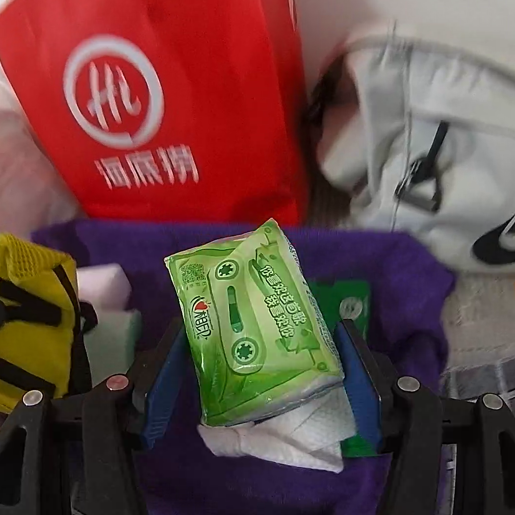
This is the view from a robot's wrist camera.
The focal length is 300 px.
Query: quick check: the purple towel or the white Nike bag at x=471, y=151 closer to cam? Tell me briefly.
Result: The purple towel, by the look of it.
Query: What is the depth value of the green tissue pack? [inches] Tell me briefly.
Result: 3.9 inches from the camera.
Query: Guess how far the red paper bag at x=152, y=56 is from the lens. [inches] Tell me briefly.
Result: The camera is 5.7 inches from the red paper bag at x=152, y=56.
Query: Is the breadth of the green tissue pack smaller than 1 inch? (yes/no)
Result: No.
